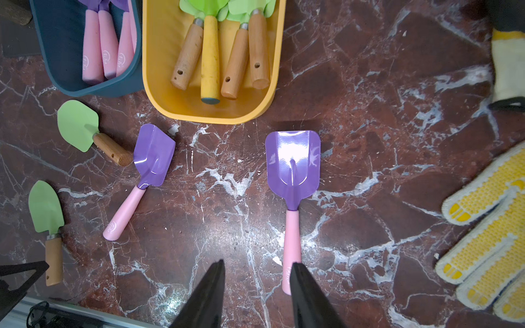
**Compute the distance along the gripper's forward axis from the finger tips to the yellow handle at [210, 74]. (in centimetres)**
19.9 centimeters

**If I'm looking through this camera, how far away is the purple shovel at [292, 147] in centimetres?**
23.7 centimeters

**The yellow handle at [210, 74], relative to the gripper: left side or right side?**
Left

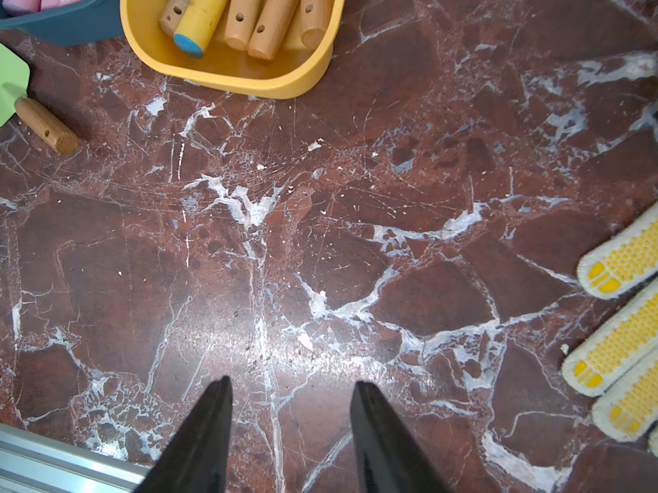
**Compute the distance along the gripper's forward axis from the finger tips to the yellow glove. (in centimetres)**
10.0 centimeters

**The yellow glove, relative to the gripper: left side or right side?**
Right

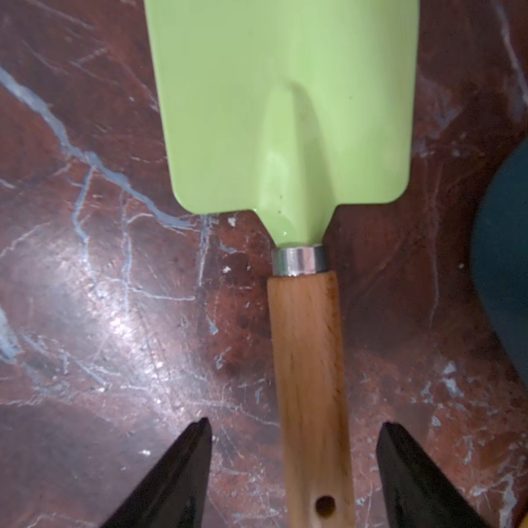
**Compute the distance along the gripper's forward axis from the finger tips to the green shovel. (in centimetres)**
3.8 centimeters

